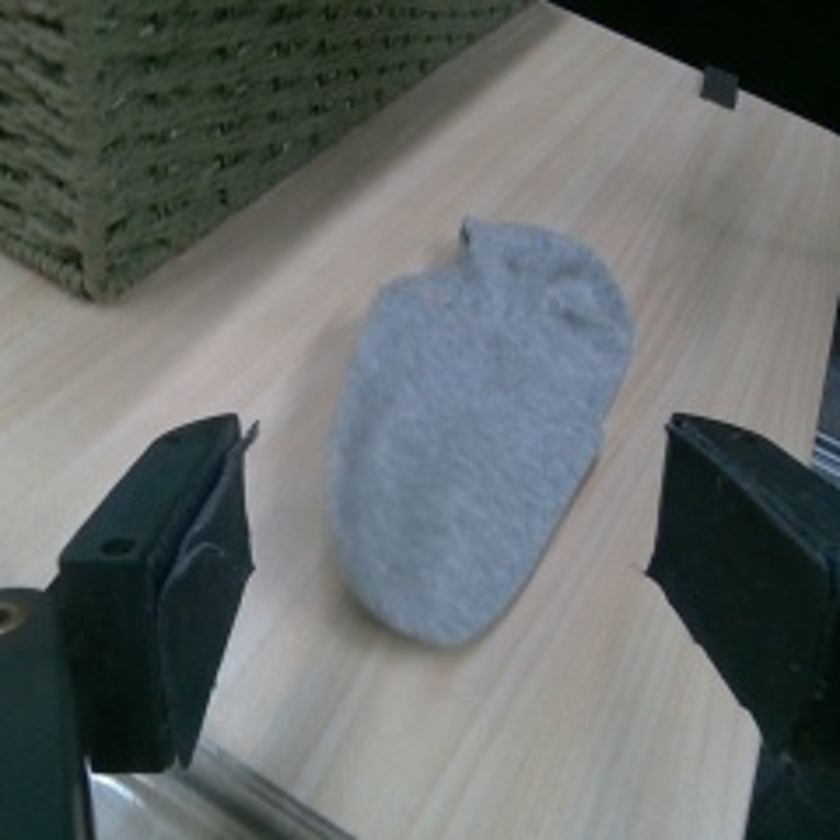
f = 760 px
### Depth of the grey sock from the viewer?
Approx. 9.3 inches

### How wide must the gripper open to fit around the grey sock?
Approx. 2.7 inches

